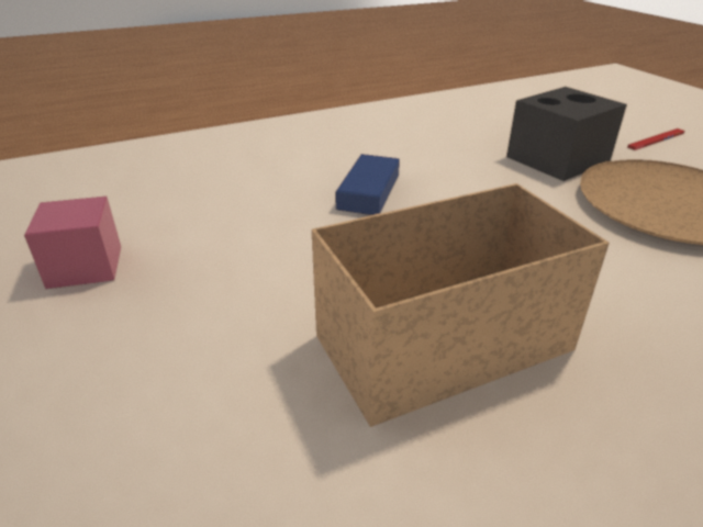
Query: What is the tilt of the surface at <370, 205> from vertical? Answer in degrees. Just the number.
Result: 0
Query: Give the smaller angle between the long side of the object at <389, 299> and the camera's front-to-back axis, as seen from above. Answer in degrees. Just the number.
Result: 66
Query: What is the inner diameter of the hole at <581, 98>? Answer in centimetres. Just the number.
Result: 2.6
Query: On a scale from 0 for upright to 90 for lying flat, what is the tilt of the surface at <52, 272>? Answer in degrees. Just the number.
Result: 0
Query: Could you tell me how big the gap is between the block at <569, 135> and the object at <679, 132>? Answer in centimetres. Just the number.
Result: 4.3
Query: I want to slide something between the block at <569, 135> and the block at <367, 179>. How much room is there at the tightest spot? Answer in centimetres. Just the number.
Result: 11.3
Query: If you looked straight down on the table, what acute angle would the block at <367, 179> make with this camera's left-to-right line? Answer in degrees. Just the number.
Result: 74
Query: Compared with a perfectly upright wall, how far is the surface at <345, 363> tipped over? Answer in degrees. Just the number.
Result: 0
